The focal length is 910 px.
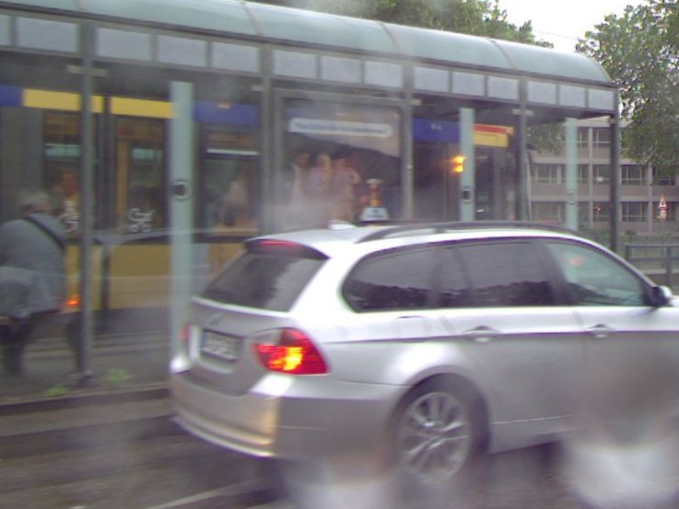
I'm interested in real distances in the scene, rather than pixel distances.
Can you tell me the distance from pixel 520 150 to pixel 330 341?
4959 millimetres

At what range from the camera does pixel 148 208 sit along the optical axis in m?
10.2

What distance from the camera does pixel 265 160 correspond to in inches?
294

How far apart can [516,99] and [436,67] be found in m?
1.00

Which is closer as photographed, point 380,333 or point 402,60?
point 380,333

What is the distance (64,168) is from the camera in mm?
6873

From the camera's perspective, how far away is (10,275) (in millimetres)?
6714

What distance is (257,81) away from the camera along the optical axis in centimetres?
749

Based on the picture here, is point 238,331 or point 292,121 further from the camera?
point 292,121

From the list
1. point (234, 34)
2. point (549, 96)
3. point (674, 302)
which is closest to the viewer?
point (674, 302)

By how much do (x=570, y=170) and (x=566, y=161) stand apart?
10 centimetres

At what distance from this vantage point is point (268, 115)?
7.44 meters

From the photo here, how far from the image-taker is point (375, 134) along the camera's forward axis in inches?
313

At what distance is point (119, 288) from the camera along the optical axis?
9.86 m

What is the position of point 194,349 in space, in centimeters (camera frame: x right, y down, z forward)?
(-78, 50, 524)

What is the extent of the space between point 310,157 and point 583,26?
1912 inches

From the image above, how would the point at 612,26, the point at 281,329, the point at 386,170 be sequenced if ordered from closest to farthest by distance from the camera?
the point at 281,329
the point at 386,170
the point at 612,26

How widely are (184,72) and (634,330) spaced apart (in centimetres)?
506

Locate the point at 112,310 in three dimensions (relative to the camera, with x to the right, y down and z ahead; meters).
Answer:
(-2.27, 0.54, 9.81)

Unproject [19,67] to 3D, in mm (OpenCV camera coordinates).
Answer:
(-2671, -1541, 8170)

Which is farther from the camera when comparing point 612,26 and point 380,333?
point 612,26

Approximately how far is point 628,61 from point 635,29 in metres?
1.75

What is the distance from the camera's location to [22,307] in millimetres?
6762
